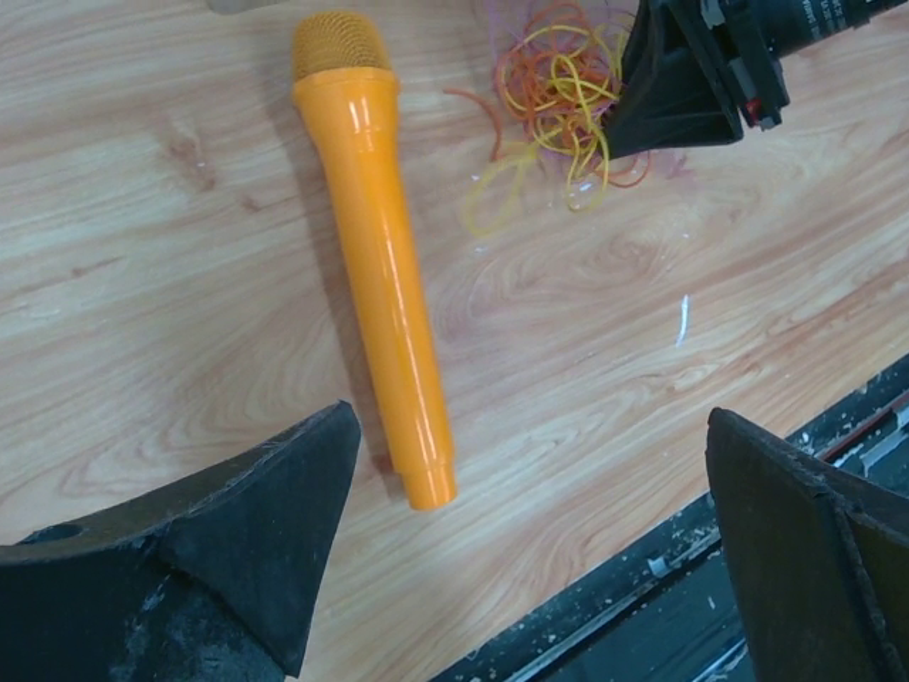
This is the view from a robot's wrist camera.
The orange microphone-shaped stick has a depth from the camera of 10.6 in.
